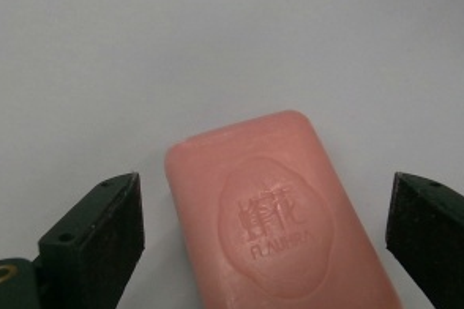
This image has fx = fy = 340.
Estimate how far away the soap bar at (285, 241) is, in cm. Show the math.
Real span ~ 5.0 cm
Endpoints: (195, 267), (359, 220)
Apparent span = sqrt((359 - 195)**2 + (267 - 220)**2) = 171 px
Distance = focal length * real span / apparent span = 340 * 5.0 / 171 = 9.9 cm
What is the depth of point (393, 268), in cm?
12.1
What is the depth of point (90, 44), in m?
0.168
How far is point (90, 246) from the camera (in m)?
0.068
